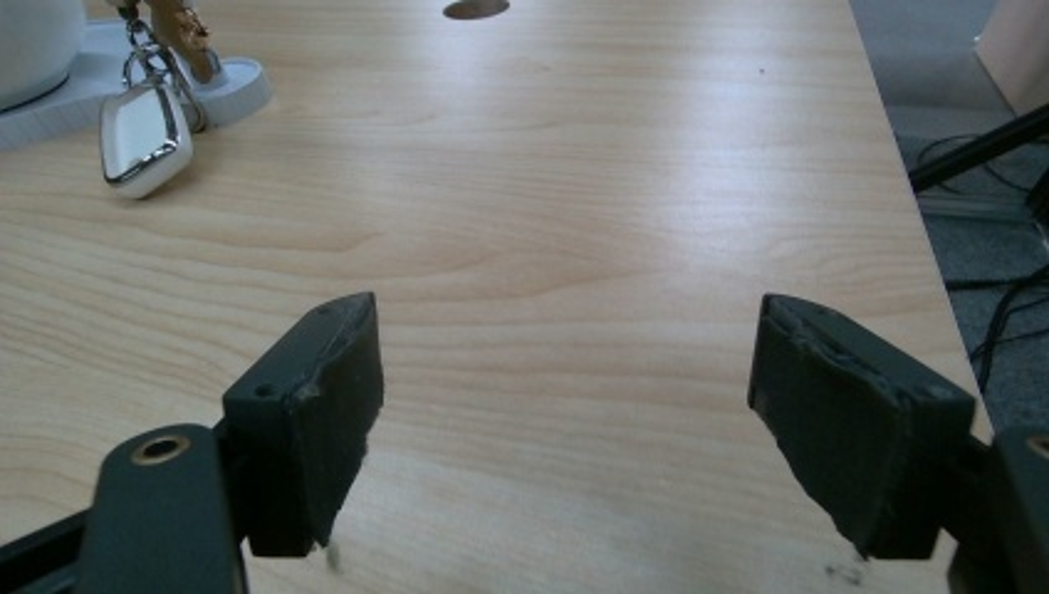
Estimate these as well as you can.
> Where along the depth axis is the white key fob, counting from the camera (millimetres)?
242
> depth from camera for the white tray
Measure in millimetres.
330
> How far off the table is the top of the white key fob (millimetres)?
29
